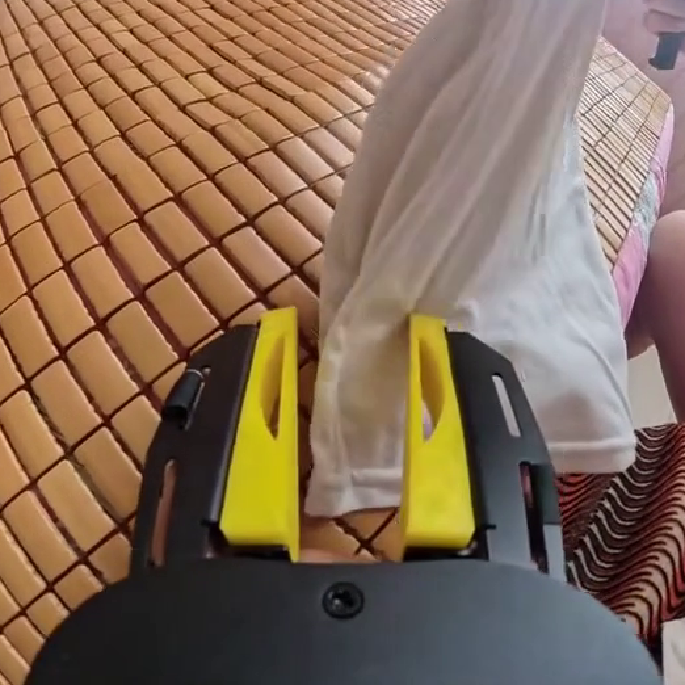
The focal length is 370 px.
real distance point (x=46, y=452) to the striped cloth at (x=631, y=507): 38.6 centimetres
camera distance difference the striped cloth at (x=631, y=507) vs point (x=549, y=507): 16.4 centimetres
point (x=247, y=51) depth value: 24.0 centimetres
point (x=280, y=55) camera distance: 24.6 centimetres
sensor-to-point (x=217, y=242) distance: 17.5 centimetres
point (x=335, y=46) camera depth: 26.6 centimetres
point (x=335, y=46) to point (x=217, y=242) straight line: 24.0 centimetres
